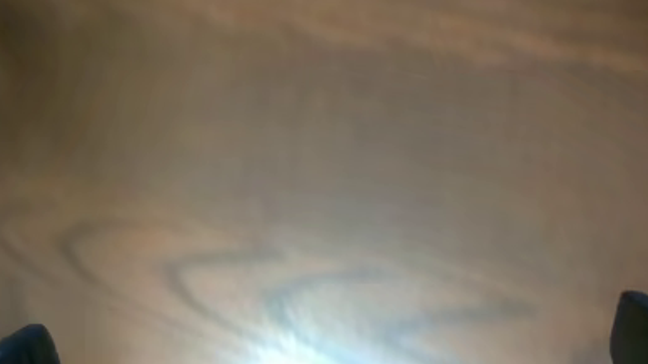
Of pixel [647, 328] and pixel [72, 144], the more remote from the camera is pixel [72, 144].
The camera depth at pixel [81, 9] is 0.509 m.
By my estimate, pixel [10, 179] is 0.518 m from the camera.
Between pixel [2, 10] and pixel [602, 259], the lens is nearest to pixel [602, 259].
Pixel [368, 57] has a depth from the camera of 0.442 m.
